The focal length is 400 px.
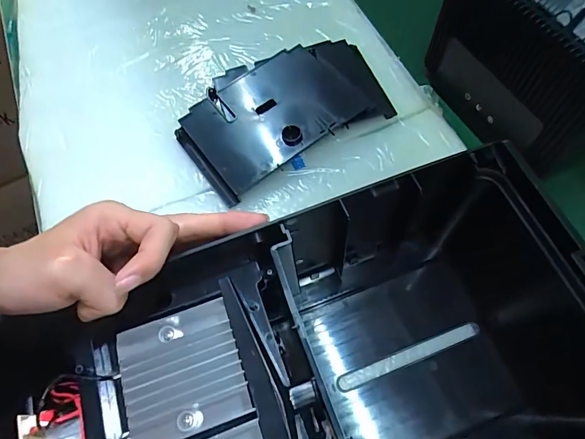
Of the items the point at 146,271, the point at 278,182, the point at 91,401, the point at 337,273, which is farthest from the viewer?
the point at 278,182

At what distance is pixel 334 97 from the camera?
46.5 cm

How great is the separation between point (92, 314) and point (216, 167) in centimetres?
21.5

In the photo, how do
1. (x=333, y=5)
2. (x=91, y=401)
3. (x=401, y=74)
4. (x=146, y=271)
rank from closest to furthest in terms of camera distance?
(x=146, y=271)
(x=91, y=401)
(x=401, y=74)
(x=333, y=5)

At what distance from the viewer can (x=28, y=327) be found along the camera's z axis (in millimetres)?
252

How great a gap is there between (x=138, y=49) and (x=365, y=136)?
309 mm

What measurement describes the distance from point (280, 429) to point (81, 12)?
58.2cm

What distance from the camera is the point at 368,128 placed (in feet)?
1.395

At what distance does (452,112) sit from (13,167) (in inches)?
29.60

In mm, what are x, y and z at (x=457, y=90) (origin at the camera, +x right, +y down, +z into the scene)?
(180, -140, 430)

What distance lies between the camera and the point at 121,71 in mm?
505

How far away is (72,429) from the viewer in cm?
25.7

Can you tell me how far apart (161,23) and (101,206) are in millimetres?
384

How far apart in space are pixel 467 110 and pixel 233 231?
1.059 ft

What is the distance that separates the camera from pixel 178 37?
1.693 feet

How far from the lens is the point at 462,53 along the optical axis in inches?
15.71

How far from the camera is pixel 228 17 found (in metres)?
0.523

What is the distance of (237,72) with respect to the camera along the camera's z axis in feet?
1.511

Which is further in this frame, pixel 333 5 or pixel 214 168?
pixel 333 5

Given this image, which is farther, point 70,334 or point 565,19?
point 565,19

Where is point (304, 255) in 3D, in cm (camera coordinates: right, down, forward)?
(1.0, 2.8, 31.5)

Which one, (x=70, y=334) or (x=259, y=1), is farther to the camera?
(x=259, y=1)

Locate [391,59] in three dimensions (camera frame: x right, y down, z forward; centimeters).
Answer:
(11.4, -18.3, 45.6)
